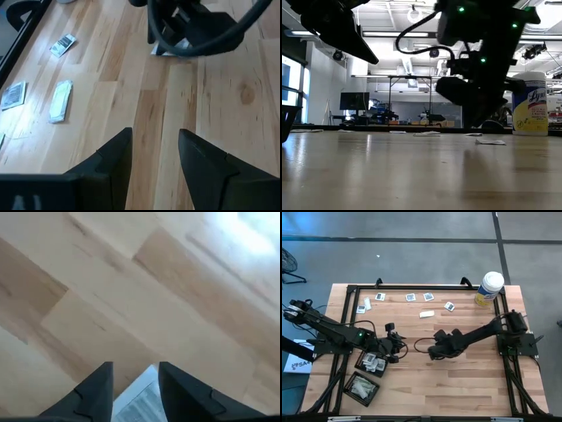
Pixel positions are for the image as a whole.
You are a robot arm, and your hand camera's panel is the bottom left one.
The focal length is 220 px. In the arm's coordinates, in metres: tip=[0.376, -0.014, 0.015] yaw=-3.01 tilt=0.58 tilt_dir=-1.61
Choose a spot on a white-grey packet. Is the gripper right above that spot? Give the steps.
White-grey packet: at (135, 406)
Where the gripper would land: (130, 370)
Offset right in the image ≈ 0.004 m
Offset up in the image ≈ -0.022 m
Image right, in the arm's axes = (cos(yaw), sin(yaw)) = (cos(-3.01), sin(-3.01)) = (-0.991, -0.131)
Image up, in the arm's axes = (-sin(yaw), cos(yaw)) = (0.131, -0.991)
Move = offset right × image right + offset up × image up = 0.004 × (-0.991, -0.131) + (-0.022) × (0.131, -0.991) = (-0.007, 0.021) m
New position = tip + move = (0.376, -0.014) + (-0.007, 0.021) = (0.369, 0.007) m
Distance to move = √((-0.007)² + 0.021²) = 0.022 m
Lined up (within 0.02 m)? 0.022 ≥ 0.02, so no
